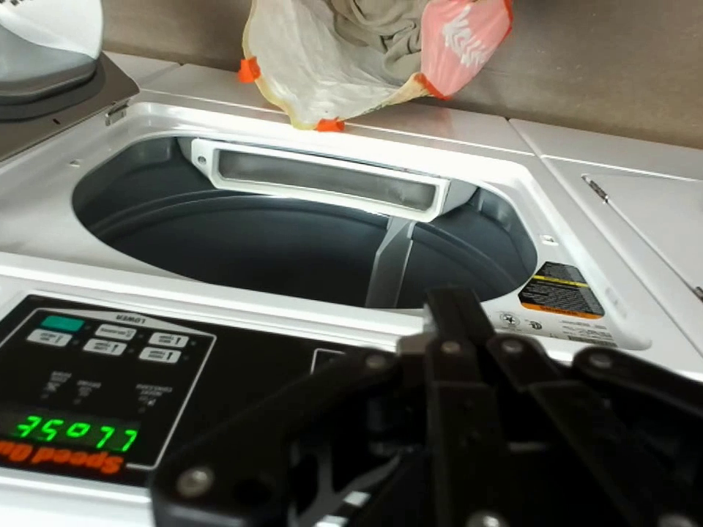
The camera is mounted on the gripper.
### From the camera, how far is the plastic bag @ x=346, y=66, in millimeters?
about 1007mm

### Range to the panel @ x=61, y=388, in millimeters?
about 310mm

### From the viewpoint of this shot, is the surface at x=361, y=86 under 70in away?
yes

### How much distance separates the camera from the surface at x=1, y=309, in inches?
about 14.2in

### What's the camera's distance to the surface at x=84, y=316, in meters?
about 0.362m

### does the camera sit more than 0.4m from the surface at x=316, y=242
yes

